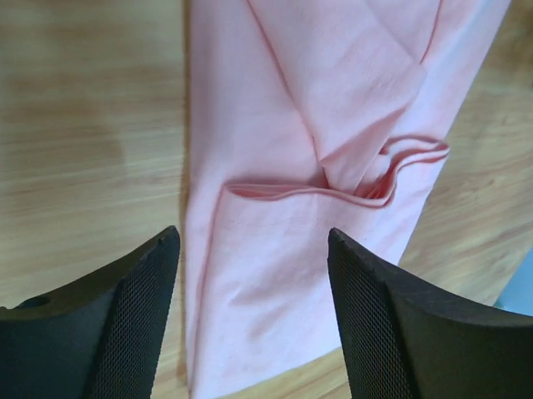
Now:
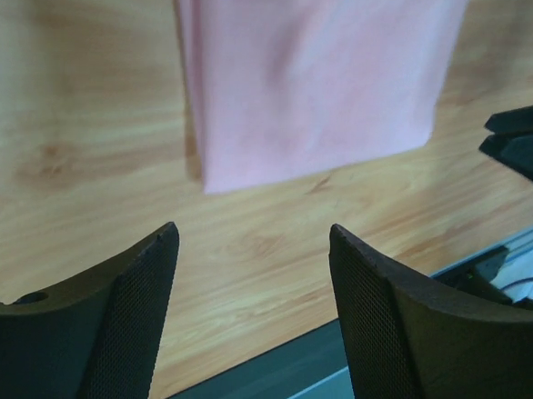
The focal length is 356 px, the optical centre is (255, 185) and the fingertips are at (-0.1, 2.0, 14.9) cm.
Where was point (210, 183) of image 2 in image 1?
[197, 394]
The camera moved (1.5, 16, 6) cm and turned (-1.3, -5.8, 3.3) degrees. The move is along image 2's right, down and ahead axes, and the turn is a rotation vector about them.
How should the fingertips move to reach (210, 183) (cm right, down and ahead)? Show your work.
In image 1: (197, 394)
Lens distortion: small
With the camera's turn undone = (197, 394) rotated by (1.3, 5.8, -3.3) degrees = (246, 383)
Disparity in y = 383 - 183 = 200 px
Pixels from centre = 383 - 185 = 198 px
Depth = (focal length · move down - pixels from centre · move ahead) / disparity = (356 · 16 - 198 · 6) / 200 = (5696 - 1188) / 200 = 4508 / 200 = 22.5 cm
Right of the camera = (x - centre x) · depth / focal length = (210 - 255) · 22.5 / 356 = -2.8 cm
Down from the camera = (y - centre y) · depth / focal length = (183 - 185) · 22.5 / 356 = -0.1 cm
From the fingertips = (right, down, depth) - fingertips = (-2.8, -0.1, 22.5) - (-0.1, 2.0, 14.9) = (-2.7, -2.1, 7.6) cm
Between the fingers? no
